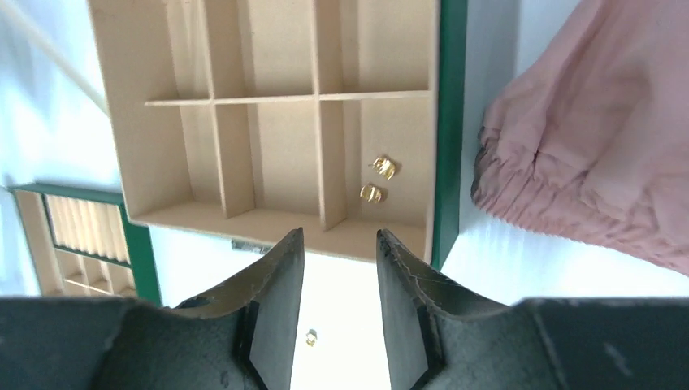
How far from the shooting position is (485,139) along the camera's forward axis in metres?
0.173

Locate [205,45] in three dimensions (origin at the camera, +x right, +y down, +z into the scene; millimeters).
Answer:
(-88, -97, 225)

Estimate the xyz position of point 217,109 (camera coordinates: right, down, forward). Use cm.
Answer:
(-8.4, -5.8, 23.5)

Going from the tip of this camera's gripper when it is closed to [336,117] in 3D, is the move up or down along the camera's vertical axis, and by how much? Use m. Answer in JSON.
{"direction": "up", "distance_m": 0.066}

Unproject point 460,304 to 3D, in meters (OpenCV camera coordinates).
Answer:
(0.024, 0.022, 0.071)

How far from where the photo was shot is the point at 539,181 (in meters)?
0.159

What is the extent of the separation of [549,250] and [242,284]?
0.177 meters

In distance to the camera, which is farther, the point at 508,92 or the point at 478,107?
the point at 478,107

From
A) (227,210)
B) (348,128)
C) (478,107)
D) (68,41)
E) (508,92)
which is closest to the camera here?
(508,92)

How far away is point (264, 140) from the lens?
0.847ft

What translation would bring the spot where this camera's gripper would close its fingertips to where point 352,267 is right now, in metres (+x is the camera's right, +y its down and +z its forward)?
(0.009, 0.035, 0.107)

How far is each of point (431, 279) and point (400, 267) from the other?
0.035 ft

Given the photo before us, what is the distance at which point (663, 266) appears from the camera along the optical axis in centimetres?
15.9

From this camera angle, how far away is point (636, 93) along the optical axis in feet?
0.395

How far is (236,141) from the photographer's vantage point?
0.827 feet

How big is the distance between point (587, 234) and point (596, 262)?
1.37 inches

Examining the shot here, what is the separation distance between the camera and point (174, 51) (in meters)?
0.277

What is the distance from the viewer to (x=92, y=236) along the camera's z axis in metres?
0.372

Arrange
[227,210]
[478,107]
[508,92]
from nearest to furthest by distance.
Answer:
[508,92] → [478,107] → [227,210]

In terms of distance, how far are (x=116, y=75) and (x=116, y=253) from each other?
0.650ft

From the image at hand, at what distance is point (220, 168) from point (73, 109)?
0.810ft

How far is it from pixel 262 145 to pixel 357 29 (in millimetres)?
105

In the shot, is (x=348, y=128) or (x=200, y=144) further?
(x=200, y=144)

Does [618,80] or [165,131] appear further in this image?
[165,131]

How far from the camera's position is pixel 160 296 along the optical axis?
0.373 metres

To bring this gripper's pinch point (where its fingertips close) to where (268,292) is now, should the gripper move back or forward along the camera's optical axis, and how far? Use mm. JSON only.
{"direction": "back", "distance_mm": 67}

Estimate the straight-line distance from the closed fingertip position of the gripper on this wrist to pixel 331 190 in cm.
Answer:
7.3
